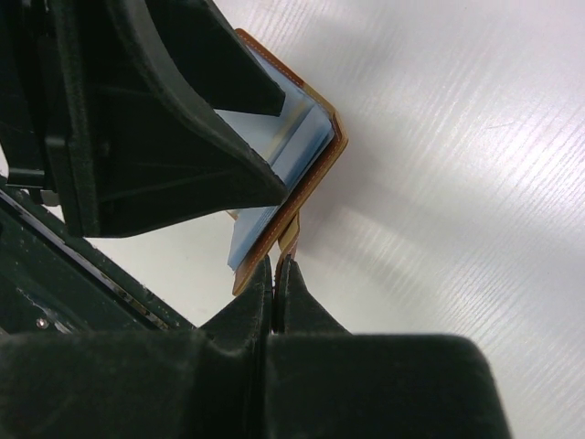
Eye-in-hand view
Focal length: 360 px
[INFO] shallower of point (444, 52) and point (119, 72): Point (119, 72).
[INFO] point (496, 158) depth estimate: 197 millimeters.
[INFO] point (249, 358) z-depth: 49 millimeters.
[INFO] farther item, point (130, 60) vs point (290, 276): Point (290, 276).
